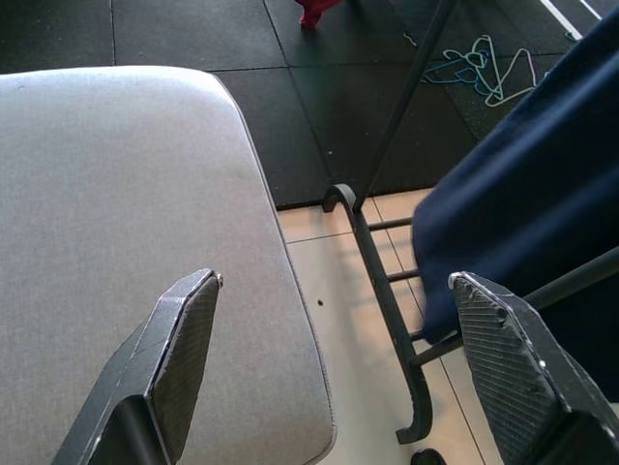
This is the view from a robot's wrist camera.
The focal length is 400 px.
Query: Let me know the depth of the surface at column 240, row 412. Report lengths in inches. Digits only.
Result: 12
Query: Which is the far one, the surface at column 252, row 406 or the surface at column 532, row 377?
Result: surface at column 252, row 406
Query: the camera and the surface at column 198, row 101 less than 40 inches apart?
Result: Yes.
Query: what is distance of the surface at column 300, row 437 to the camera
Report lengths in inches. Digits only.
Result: 13
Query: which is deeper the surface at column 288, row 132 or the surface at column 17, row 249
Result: surface at column 288, row 132
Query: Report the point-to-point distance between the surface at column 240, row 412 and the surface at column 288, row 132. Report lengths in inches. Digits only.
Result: 32
